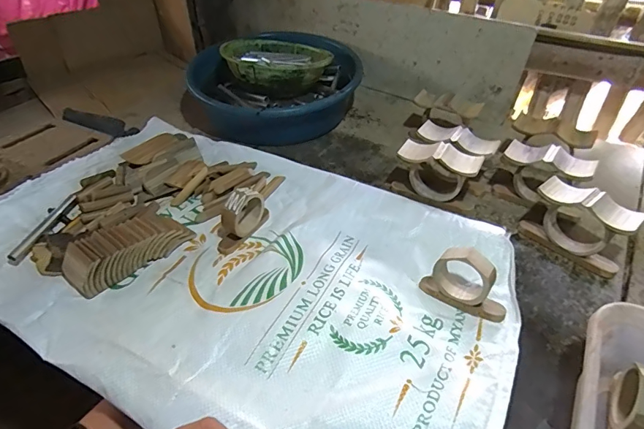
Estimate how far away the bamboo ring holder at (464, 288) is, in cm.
48.7
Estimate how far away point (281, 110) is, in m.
0.82
